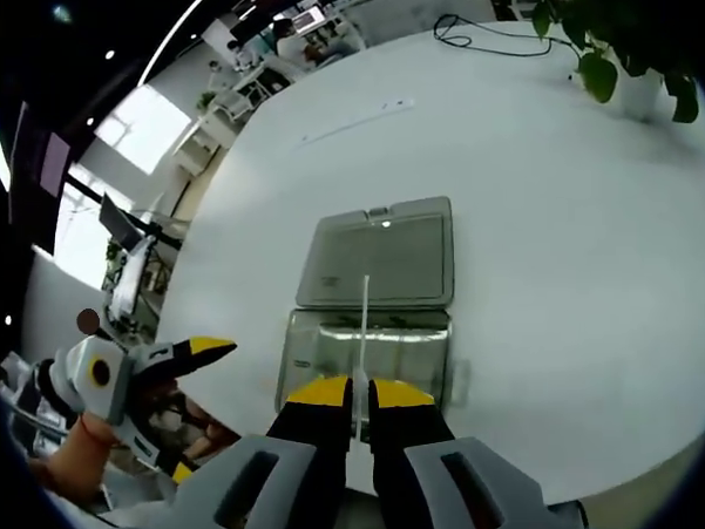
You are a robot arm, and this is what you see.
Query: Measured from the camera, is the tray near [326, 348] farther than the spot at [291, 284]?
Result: no
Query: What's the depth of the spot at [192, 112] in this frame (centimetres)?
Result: approximately 374.2 centimetres
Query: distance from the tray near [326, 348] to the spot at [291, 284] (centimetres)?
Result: approximately 11.2 centimetres
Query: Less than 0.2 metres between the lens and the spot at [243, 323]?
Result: no
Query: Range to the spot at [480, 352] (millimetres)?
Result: approximately 189 millimetres
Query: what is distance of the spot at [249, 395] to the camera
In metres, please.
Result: approximately 0.297 metres
